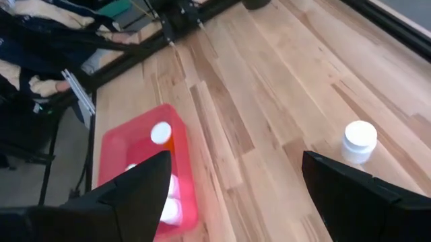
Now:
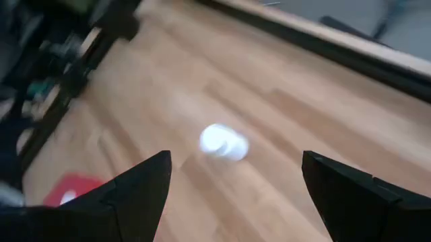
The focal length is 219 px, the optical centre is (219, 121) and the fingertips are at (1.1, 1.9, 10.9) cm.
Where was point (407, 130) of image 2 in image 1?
out of view
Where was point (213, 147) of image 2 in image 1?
[358, 144]
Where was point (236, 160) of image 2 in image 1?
[355, 162]
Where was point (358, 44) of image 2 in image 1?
out of view
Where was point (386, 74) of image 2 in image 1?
out of view
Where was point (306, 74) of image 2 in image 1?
out of view
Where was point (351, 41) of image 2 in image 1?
out of view
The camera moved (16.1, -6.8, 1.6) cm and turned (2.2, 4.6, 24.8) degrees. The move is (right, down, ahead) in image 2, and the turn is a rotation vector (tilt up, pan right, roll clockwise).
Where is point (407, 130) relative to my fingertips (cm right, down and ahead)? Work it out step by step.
Match in image 1: out of view, so can't triangulate
Estimated depth ≈ 23.5 cm
Right of the camera ≈ 20.4 cm
Down from the camera ≈ 1.0 cm
Offset = (right, down, depth) − fingertips = (20.4, 1.0, 23.5) − (1.1, 1.9, 10.9) = (19.3, -0.9, 12.6) cm
Would the fingertips close on that exact spot? no
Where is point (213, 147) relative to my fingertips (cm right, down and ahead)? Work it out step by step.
Match in image 1: (358, 144)
Lens distortion: small
Without the rotation = (358, 144) rotated by (-2.2, -4.6, -24.8) degrees = (334, 97)
Shift in x = 334 − 213 = 121 px
Pixels from centre = 334 − 219 = 115 px
Depth = (focal length × move right − pixels from centre × move ahead) / shift = (219 × 16.1 − 115 × 1.6) / 121 = (3525.9 − 184) / 121 = 3341.9 / 121 = 27.6 cm
Right of the camera = (x − centre x) × depth / focal length = (213 − 219) × 27.6 / 219 = -0.8 cm
Down from the camera = (y − centre y) × depth / focal length = (147 − 121) × 27.6 / 219 = 3.3 cm
Offset = (right, down, depth) − fingertips = (-0.8, 3.3, 27.6) − (1.1, 1.9, 10.9) = (-1.9, 1.4, 16.7) cm
Would the fingertips close on that exact spot? no
